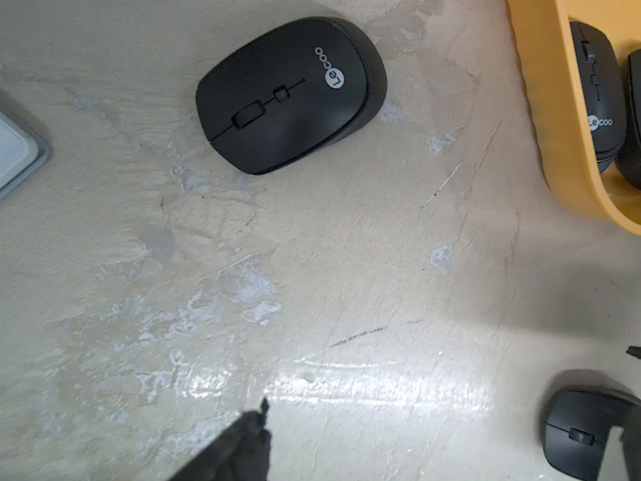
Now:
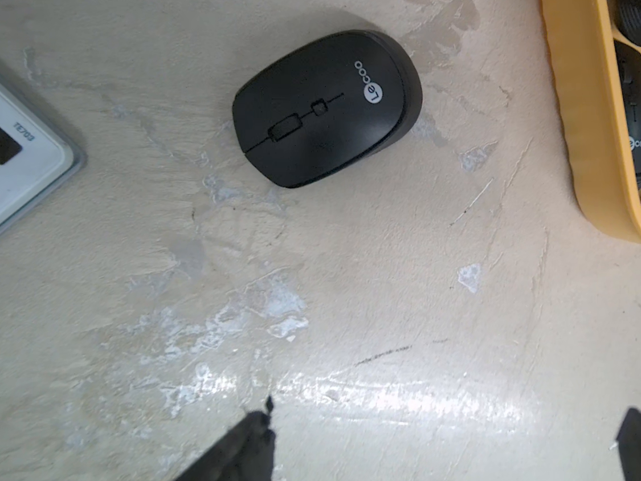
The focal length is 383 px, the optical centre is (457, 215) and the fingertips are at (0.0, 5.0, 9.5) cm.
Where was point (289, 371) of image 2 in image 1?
[264, 354]
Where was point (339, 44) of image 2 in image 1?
[300, 31]
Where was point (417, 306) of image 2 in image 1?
[390, 288]
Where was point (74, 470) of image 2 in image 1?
[52, 456]
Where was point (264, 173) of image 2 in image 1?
[230, 161]
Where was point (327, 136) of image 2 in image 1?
[291, 122]
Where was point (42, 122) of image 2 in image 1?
[4, 116]
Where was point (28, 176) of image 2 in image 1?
out of view
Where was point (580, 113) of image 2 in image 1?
[545, 94]
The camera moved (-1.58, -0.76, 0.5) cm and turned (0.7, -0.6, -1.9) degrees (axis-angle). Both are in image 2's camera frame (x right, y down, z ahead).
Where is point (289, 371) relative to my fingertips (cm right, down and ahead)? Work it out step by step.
Match in image 1: (264, 354)
Lens distortion: small
Without the rotation = (264, 354) rotated by (-0.7, 0.6, 1.9) degrees = (264, 352)
Shift in x = 264 - 289 = -25 px
Pixels from centre = 264 - 457 = -193 px
Depth = (focal length * move right - pixels from centre * move ahead) / shift = (383 * (-1.58) - (-193) * 0.5) / (-25) = (-605.14 - (-96.5)) / (-25) = -508.64 / (-25) = 20.3 cm
Right of the camera: about -8.9 cm
Down from the camera: about 7.7 cm
Offset = (right, down, depth) - fingertips = (-8.9, 7.7, 20.3) - (0.0, 5.0, 9.5) = (-8.9, 2.7, 10.8) cm
Is that point where the fingertips would close? no
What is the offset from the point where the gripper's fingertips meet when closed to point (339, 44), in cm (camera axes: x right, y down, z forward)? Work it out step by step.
Match in image 1: (300, 31)
Lens distortion: small
Without the rotation = (300, 31) rotated by (-0.7, 0.6, 1.9) degrees = (312, 32)
Shift in x = 312 - 339 = -27 px
Pixels from centre = 312 - 457 = -145 px
Depth = (focal length * move right - pixels from centre * move ahead) / shift = (383 * (-1.58) - (-145) * 0.5) / (-27) = (-605.14 - (-72.5)) / (-27) = -532.64 / (-27) = 19.7 cm
Right of the camera: about -6.0 cm
Down from the camera: about -8.2 cm
Offset = (right, down, depth) - fingertips = (-6.0, -8.2, 19.7) - (0.0, 5.0, 9.5) = (-6.0, -13.2, 10.2) cm
Is that point where the fingertips would close? no
